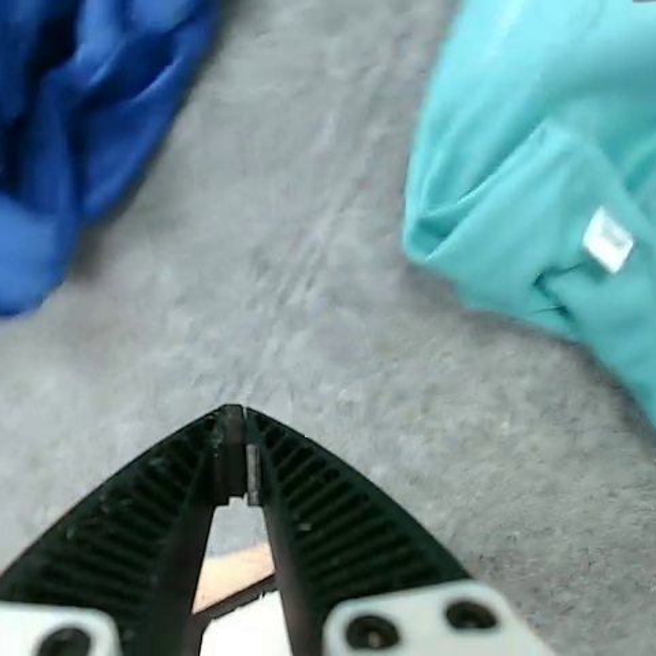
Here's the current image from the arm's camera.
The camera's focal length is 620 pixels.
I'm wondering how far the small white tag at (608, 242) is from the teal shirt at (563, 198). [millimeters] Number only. 20
